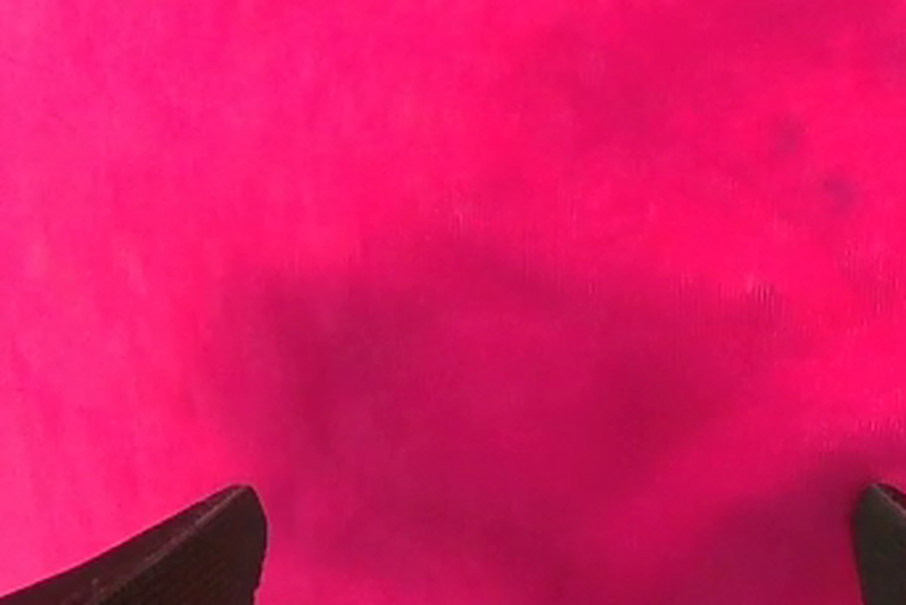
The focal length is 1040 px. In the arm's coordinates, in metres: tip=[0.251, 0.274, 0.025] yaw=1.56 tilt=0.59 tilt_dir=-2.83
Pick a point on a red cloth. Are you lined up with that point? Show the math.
Red cloth: at (550, 157)
Spot straight below the gripper: (569, 487)
Offset right in the picture ≈ -0.003 m
Offset up in the picture ≈ 0.049 m
Picture right, in the arm's axes = (cos(yaw), sin(yaw)) = (cos(1.56), sin(1.56)) = (0.011, 1.000)
Picture up, in the arm's axes = (-sin(yaw), cos(yaw)) = (-1.000, 0.011)
Move = offset right · picture right + offset up · picture up = -0.003 · (0.011, 1.000) + 0.049 · (-1.000, 0.011) = (-0.049, -0.002) m
Goal = tip + move = (0.251, 0.274) + (-0.049, -0.002) = (0.202, 0.272) m
Length of the move = √((-0.049)² + (-0.002)²) = 0.049 m
Lined up (within 0.02 m)? 0.049 ≥ 0.02, so no
